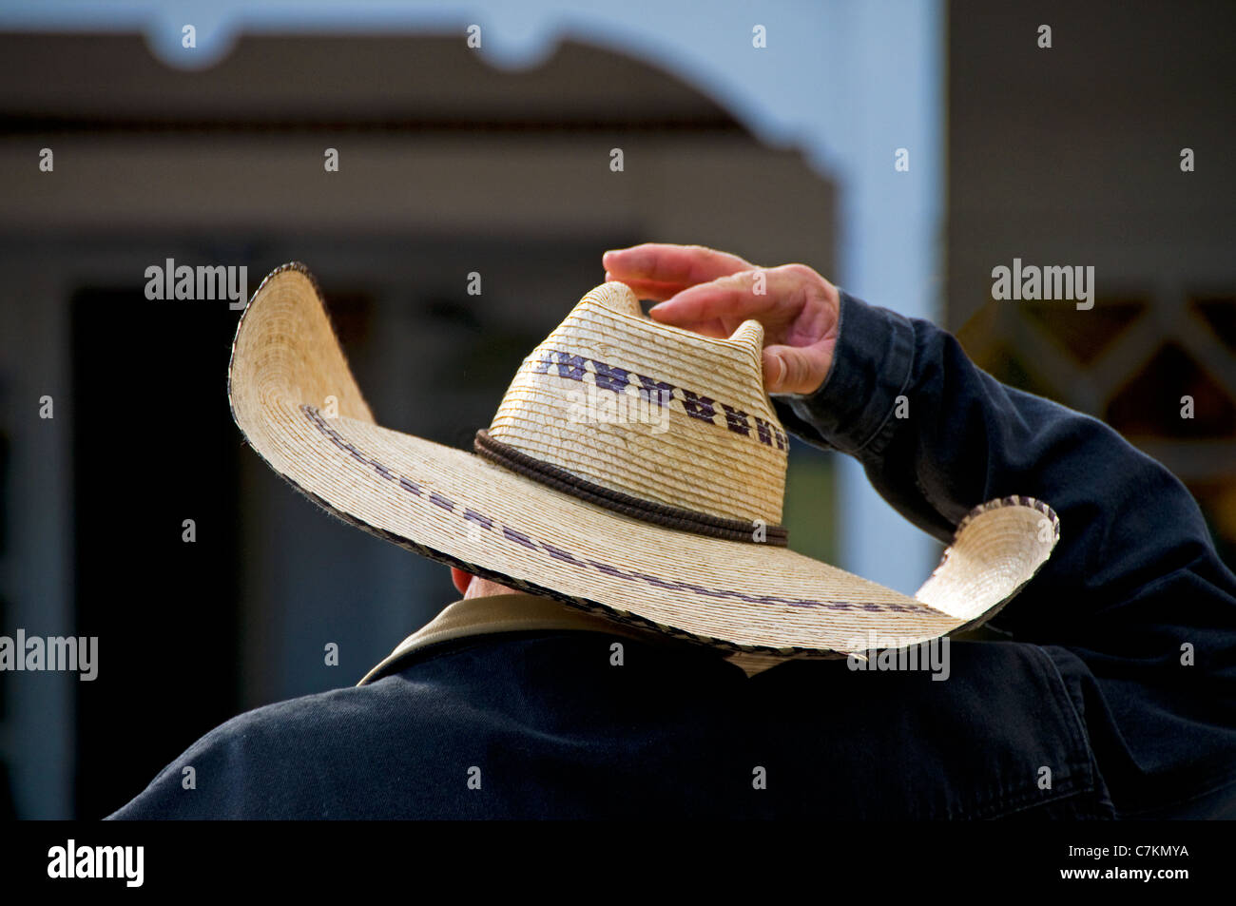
real length of the straw cowboy hat (cm)	47.0
the straw cowboy hat distance to camera (cm)	95.6
